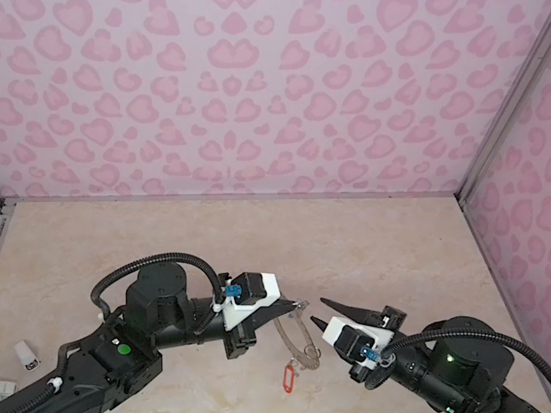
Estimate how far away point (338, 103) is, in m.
1.076
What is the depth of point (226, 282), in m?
0.640
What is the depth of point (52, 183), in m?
1.234
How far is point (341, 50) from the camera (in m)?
0.983
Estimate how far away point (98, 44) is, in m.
0.966
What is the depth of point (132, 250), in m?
1.132
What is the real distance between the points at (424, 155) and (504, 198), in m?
0.201
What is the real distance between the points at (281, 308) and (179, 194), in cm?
67.9
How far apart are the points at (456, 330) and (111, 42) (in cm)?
79.6
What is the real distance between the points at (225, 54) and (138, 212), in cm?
43.5
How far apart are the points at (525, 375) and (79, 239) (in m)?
0.972
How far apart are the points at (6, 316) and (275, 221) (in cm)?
64.2
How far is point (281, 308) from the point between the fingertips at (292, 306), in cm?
2.8
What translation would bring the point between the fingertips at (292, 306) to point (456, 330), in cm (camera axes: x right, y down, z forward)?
15.0, 0.7, -14.0
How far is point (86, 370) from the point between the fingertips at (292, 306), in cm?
28.4
